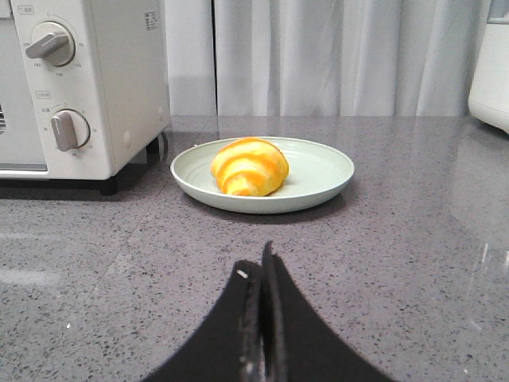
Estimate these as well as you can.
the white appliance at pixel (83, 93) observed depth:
13.8 in
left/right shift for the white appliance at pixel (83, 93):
left by 6.1 in
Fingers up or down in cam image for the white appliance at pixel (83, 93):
up
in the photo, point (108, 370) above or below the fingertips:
below
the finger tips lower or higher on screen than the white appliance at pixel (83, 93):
lower
